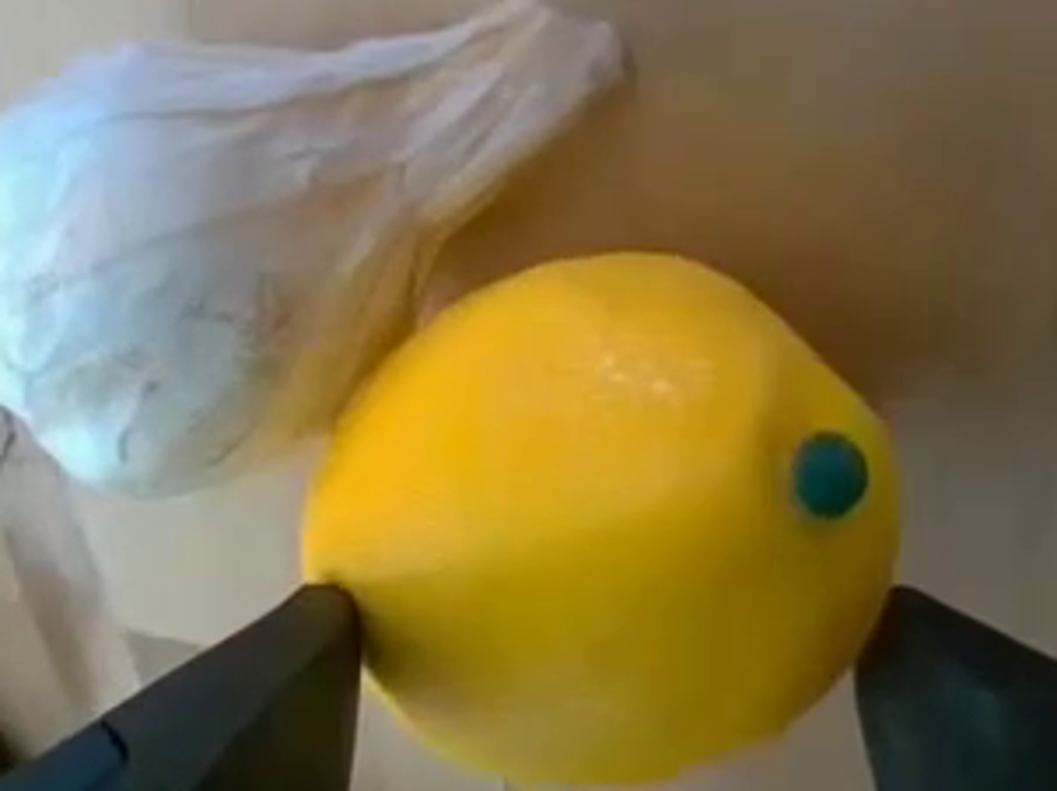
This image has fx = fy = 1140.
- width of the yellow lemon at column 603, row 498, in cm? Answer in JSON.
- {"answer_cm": 4.8}
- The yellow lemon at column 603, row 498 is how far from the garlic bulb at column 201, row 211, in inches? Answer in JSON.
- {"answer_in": 1.8}
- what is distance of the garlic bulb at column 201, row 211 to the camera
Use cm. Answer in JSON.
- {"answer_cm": 10.2}
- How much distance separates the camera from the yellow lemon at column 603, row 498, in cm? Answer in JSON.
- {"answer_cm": 9.1}
